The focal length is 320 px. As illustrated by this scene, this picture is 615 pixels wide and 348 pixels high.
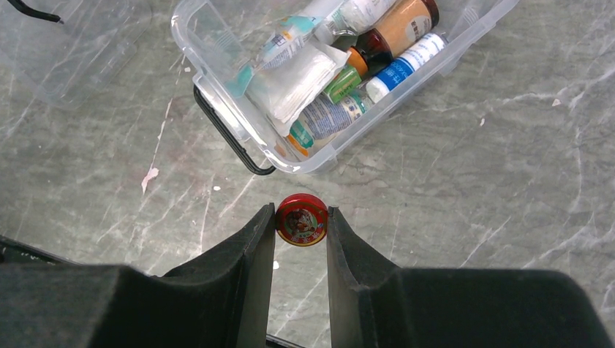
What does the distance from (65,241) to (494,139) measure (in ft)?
1.634

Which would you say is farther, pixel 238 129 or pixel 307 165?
pixel 238 129

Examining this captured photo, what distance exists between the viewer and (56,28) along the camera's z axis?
0.396 meters

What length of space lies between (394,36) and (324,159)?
156 mm

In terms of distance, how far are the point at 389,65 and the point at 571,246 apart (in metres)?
0.252

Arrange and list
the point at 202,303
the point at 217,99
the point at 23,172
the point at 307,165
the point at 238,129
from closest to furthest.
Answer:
the point at 202,303
the point at 307,165
the point at 217,99
the point at 238,129
the point at 23,172

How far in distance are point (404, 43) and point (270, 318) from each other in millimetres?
313

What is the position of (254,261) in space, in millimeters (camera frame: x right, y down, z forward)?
(-15, 24, 88)

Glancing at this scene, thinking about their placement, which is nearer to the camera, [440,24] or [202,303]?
[202,303]

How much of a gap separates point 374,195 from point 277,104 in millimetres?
137

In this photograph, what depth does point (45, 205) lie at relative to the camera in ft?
1.268

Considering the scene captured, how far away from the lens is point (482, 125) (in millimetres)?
321

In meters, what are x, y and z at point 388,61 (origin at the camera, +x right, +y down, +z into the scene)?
(0.079, -0.110, 0.307)

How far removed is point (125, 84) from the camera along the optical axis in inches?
14.92

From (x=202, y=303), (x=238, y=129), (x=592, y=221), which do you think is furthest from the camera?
(x=592, y=221)

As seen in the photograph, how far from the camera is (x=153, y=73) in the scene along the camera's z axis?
37.5 cm

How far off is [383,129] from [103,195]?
1.090 feet

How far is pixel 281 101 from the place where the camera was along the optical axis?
0.975ft

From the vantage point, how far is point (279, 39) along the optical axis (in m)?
0.282

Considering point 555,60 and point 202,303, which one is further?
point 555,60

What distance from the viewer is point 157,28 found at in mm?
377

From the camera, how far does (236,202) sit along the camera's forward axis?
0.353 meters

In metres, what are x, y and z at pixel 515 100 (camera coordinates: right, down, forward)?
(0.213, -0.075, 0.318)
